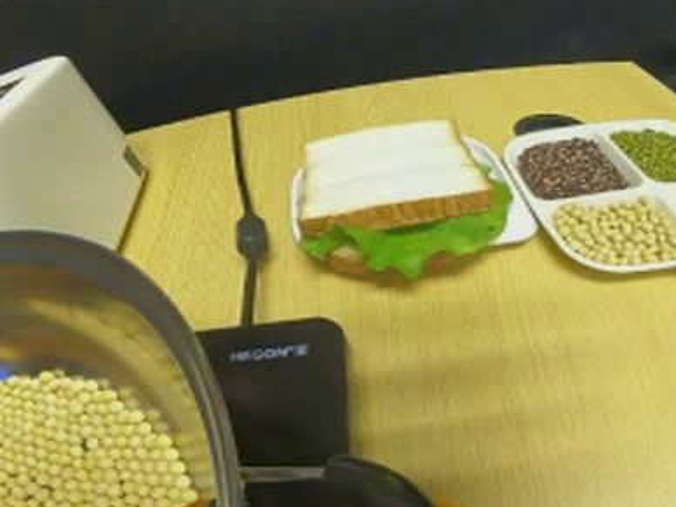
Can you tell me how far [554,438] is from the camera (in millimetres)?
182

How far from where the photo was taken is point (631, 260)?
0.236 m

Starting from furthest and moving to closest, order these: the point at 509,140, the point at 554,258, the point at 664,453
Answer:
the point at 509,140 → the point at 554,258 → the point at 664,453

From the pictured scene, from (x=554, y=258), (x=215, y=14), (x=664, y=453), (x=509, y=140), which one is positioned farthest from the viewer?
(x=215, y=14)

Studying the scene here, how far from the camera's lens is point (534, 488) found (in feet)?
0.551

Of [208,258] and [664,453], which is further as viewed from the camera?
[208,258]

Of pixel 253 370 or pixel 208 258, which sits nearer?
pixel 253 370

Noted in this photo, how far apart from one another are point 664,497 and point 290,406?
6.14 inches

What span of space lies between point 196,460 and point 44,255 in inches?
4.14

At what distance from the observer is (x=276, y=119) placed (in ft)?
1.386

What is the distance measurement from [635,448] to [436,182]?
166mm

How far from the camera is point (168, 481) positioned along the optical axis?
0.545ft

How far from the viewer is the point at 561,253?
0.848 feet

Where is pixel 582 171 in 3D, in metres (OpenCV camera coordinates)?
(0.150, -0.062, 0.294)

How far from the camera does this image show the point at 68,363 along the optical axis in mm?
206

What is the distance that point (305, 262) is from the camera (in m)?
0.289

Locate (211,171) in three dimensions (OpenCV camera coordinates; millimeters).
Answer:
(-93, -72, 385)

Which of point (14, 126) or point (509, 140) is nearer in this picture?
point (14, 126)

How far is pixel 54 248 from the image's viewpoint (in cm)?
17.8

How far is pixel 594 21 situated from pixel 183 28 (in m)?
0.467

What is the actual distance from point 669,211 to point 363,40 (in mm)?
404

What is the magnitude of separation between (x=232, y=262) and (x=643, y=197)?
24.4 centimetres

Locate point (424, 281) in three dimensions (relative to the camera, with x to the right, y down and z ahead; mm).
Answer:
(43, 15, 261)
